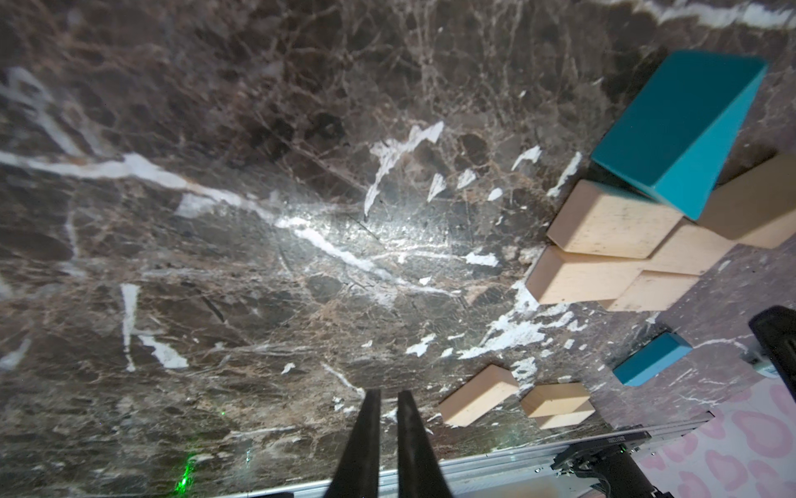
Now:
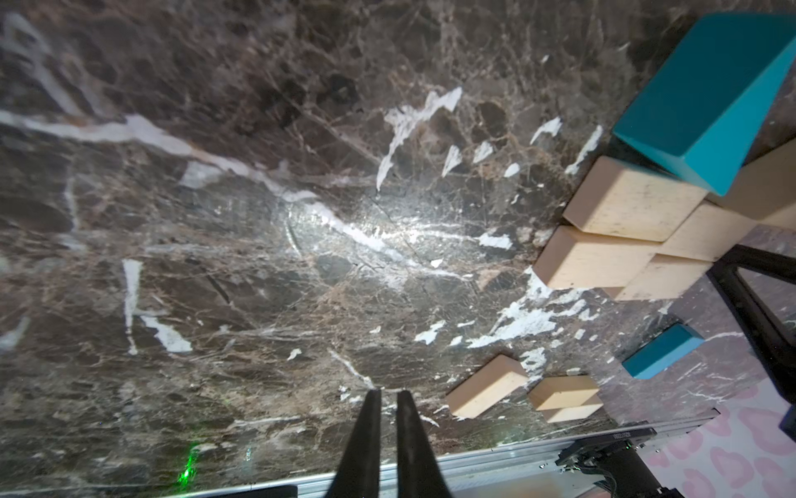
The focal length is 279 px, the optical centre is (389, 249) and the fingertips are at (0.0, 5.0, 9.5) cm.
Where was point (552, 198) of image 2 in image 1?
[535, 219]
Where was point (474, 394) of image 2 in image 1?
[466, 403]
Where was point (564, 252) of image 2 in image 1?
[553, 272]
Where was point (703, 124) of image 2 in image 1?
[672, 156]
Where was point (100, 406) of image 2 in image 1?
[99, 420]
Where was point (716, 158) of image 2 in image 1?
[686, 186]
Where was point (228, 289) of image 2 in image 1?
[223, 308]
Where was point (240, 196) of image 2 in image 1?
[233, 224]
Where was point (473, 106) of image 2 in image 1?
[455, 138]
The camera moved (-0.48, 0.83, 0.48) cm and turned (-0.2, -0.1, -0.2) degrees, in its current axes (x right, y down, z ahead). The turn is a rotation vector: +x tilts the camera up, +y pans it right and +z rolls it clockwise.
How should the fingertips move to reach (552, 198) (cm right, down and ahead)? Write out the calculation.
Match in image 1: (535, 219)
Lens distortion: small
Without the rotation = (535, 219) rotated by (0.2, 0.1, 0.2) degrees = (536, 218)
Shift in y = 218 - 198 = 20 px
Pixels from centre = 218 - 249 = -31 px
Depth = (focal length × move down - pixels from centre × move ahead) / shift = (279 × 0.83 - (-31) × 0.48) / 20 = (231.57 - (-14.88)) / 20 = 246.45 / 20 = 12.3 cm
Right of the camera = (x - centre x) × depth / focal length = (552 - 389) × 12.3 / 279 = 7.2 cm
Down from the camera = (y - centre y) × depth / focal length = (198 - 249) × 12.3 / 279 = -2.2 cm
From the fingertips = (right, down, depth) - fingertips = (7.2, -2.2, 12.3) - (0.0, 5.0, 9.5) = (7.2, -7.2, 2.8) cm
Between the fingers? no
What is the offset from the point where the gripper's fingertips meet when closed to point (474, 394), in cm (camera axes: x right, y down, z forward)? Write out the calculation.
Match in image 1: (466, 403)
Lens distortion: small
Without the rotation = (466, 403) rotated by (0.2, 0.1, 0.2) degrees = (466, 402)
Shift in x = 466 - 474 = -8 px, too small to triangulate
Depth ≈ 20.8 cm
Right of the camera ≈ 6.4 cm
Down from the camera ≈ 10.2 cm
From the fingertips = (right, down, depth) - fingertips = (6.4, 10.2, 20.8) - (0.0, 5.0, 9.5) = (6.4, 5.2, 11.3) cm
Between the fingers? no
